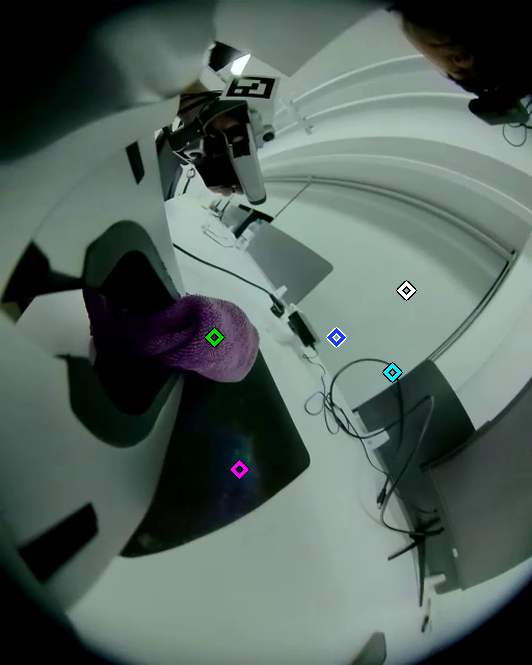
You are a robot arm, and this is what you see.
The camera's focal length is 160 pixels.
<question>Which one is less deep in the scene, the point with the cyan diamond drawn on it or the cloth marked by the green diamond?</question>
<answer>The cloth marked by the green diamond.</answer>
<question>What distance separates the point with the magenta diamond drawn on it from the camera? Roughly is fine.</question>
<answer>11 cm.</answer>
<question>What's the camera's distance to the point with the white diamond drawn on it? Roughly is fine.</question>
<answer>55 cm.</answer>
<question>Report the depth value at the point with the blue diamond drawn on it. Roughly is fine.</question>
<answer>73 cm.</answer>
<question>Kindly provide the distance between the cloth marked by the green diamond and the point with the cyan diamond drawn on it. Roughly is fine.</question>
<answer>72 cm.</answer>
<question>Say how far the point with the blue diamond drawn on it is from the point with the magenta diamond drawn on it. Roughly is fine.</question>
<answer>73 cm.</answer>
